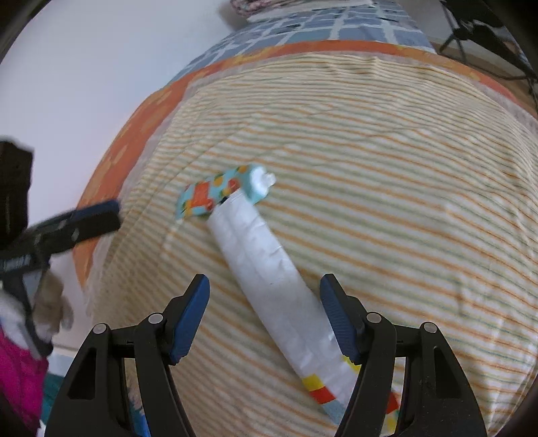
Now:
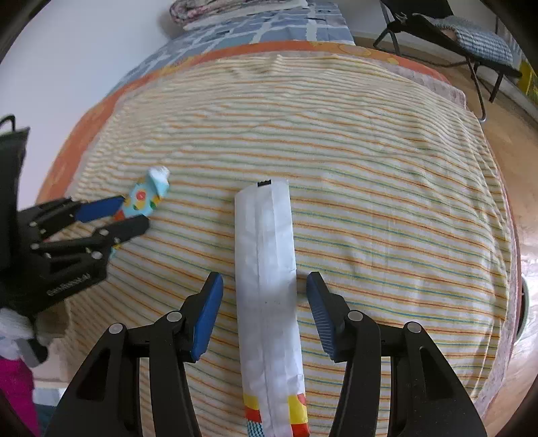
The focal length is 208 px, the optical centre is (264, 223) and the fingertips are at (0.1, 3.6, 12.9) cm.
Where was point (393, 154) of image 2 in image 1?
[496, 189]
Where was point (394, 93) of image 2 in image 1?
[487, 117]
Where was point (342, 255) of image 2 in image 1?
[454, 292]
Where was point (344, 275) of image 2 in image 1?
[453, 312]
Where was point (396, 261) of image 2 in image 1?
[490, 300]
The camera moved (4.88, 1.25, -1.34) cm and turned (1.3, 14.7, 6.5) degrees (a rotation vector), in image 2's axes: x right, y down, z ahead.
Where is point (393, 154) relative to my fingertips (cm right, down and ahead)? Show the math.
In image 1: (496, 189)
Lens distortion: too large to triangulate
Estimated depth ~ 14.0 cm
Right of the camera ~ 10.7 cm
Down from the camera ~ -5.7 cm
From the fingertips = (right, down, depth) - fingertips = (10.7, -5.7, 14.0) - (0.1, 3.6, 12.9) = (10.6, -9.3, 1.1) cm
Between the fingers? no
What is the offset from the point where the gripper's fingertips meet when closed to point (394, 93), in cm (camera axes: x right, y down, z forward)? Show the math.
In image 1: (487, 117)
Lens distortion: too large to triangulate
Estimated depth ~ 16.7 cm
Right of the camera ~ 14.9 cm
Down from the camera ~ -14.8 cm
From the fingertips = (right, down, depth) - fingertips = (14.9, -14.8, 16.7) - (0.1, 3.6, 12.9) = (14.8, -18.4, 3.8) cm
Between the fingers? no
